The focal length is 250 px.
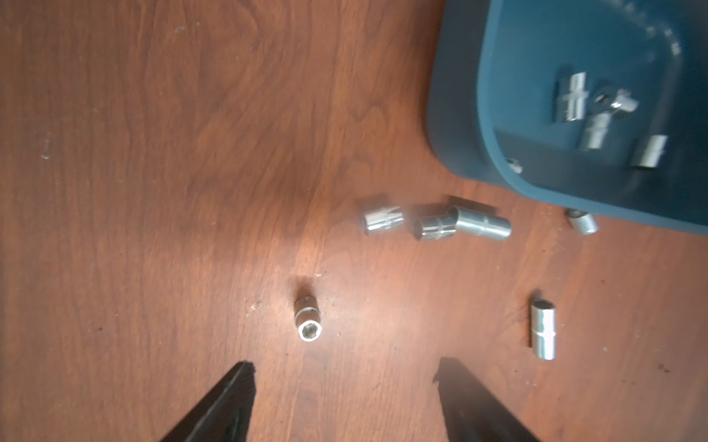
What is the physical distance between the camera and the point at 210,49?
137 millimetres

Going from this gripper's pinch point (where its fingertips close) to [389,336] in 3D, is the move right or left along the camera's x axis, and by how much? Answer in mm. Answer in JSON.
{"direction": "right", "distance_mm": 31}

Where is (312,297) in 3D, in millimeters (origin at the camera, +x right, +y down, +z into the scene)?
(-27, 48, 175)

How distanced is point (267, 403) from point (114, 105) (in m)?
0.200

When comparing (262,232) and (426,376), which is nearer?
(262,232)

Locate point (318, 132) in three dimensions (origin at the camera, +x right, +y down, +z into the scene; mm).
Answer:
(-20, -55, 158)

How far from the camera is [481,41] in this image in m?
0.104

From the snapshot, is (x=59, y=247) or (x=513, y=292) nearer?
(x=59, y=247)

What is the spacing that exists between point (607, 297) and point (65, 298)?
43.4cm

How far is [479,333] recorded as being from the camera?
21.7cm

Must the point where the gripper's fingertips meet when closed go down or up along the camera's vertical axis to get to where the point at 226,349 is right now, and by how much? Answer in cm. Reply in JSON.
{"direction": "down", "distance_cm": 2.9}

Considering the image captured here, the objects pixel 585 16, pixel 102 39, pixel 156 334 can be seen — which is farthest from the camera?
pixel 585 16

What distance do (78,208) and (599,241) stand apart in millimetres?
394

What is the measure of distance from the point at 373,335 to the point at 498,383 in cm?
14.1

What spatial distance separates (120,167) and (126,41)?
0.062 metres

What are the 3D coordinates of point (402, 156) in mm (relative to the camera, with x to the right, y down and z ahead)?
(36, -44, 173)

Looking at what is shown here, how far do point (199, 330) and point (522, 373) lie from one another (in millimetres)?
284

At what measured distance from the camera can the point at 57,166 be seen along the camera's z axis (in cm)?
13.1

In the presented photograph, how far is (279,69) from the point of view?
0.147 metres

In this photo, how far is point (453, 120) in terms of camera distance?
5.08 inches

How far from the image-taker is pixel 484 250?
0.204 m

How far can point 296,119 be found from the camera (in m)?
0.154

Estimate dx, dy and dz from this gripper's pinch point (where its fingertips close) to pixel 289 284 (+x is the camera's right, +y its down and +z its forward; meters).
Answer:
(-0.041, -0.012, 0.075)

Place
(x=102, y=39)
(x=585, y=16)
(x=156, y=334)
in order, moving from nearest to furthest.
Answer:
1. (x=102, y=39)
2. (x=156, y=334)
3. (x=585, y=16)

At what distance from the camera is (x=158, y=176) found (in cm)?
14.2

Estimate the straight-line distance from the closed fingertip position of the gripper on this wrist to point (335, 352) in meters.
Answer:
0.101
